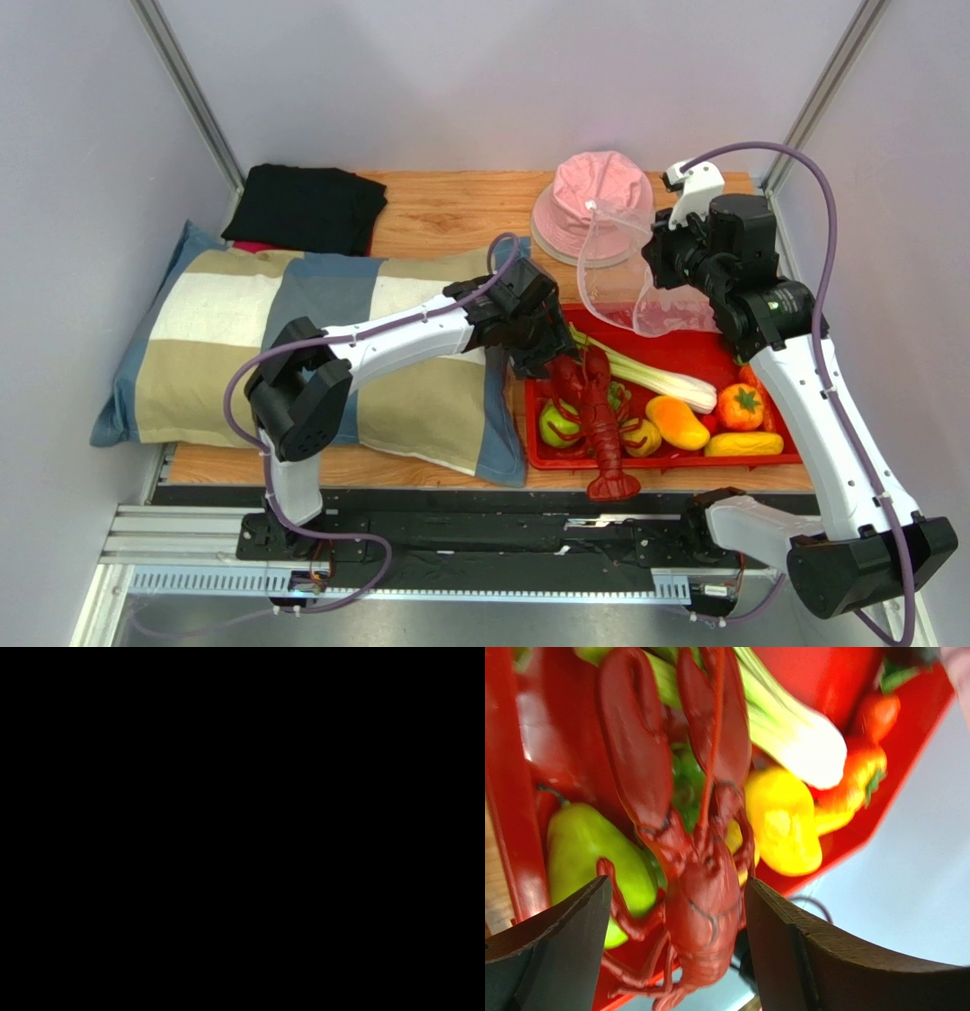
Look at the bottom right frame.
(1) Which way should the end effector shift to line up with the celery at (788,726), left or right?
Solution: right
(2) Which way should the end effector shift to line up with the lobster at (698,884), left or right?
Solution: right
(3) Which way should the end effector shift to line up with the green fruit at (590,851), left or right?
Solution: left
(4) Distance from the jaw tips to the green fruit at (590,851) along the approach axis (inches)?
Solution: approx. 1.4 inches
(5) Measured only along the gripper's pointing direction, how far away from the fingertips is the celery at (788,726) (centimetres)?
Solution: approx. 14.7 centimetres
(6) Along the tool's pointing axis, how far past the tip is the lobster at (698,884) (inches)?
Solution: approx. 1.1 inches
